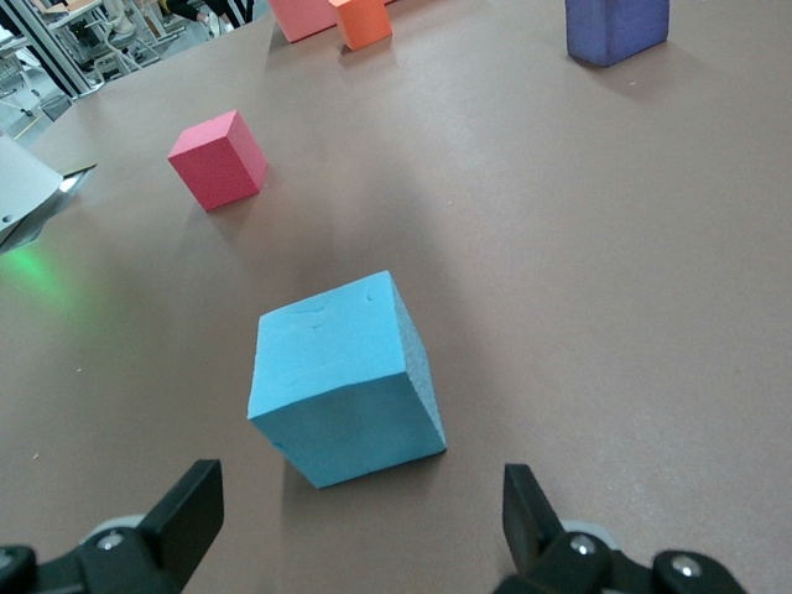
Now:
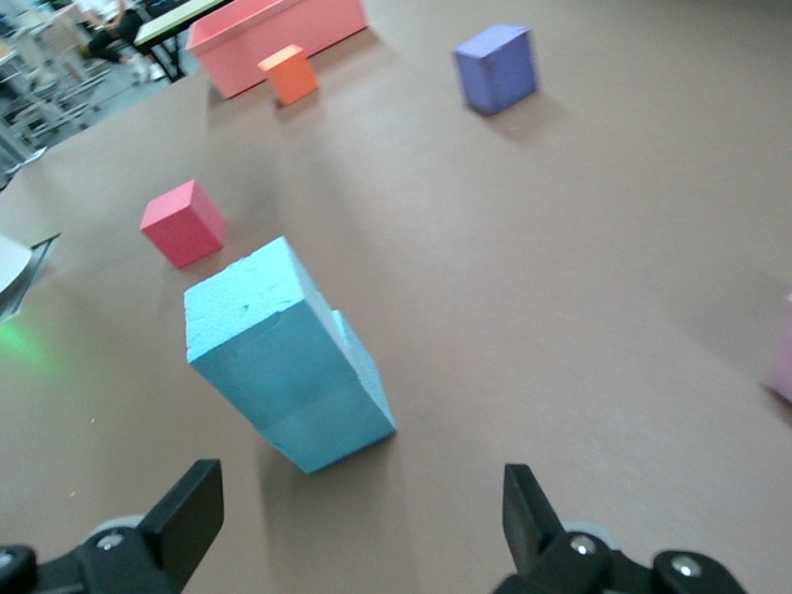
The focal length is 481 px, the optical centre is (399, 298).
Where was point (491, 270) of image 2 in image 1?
[597, 250]
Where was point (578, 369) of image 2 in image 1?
[732, 405]
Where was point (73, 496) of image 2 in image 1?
[36, 459]
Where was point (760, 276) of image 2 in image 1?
out of view
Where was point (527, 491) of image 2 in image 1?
on the gripper
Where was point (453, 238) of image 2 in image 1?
[544, 205]
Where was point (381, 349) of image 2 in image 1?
[436, 334]
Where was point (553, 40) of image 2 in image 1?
out of view
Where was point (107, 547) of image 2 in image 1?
on the gripper
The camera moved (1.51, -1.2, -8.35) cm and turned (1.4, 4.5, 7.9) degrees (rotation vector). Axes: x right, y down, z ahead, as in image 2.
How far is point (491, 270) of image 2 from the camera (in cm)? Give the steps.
Same point in image 1: (597, 250)
Lens distortion: small
Without the rotation = (597, 250) rotated by (-1.4, -4.5, -7.9) degrees = (546, 240)
Shift in x = 546 - 491 = 55 px
Pixels from centre = 546 - 399 = 147 px
Depth = (focal length · move right - pixels from centre · move ahead) / shift = (481 · 1.51 - 147 · (-8.35)) / 55 = (726.31 - (-1227.45)) / 55 = 1953.76 / 55 = 35.5 cm
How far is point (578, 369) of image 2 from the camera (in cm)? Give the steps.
Same point in image 1: (732, 405)
Lens distortion: small
Without the rotation = (732, 405) rotated by (-1.4, -4.5, -7.9) degrees = (692, 369)
Shift in x = 692 - 578 = 114 px
Pixels from centre = 692 - 399 = 293 px
Depth = (focal length · move right - pixels from centre · move ahead) / shift = (481 · 1.51 - 293 · (-8.35)) / 114 = (726.31 - (-2446.55)) / 114 = 3172.86 / 114 = 27.8 cm
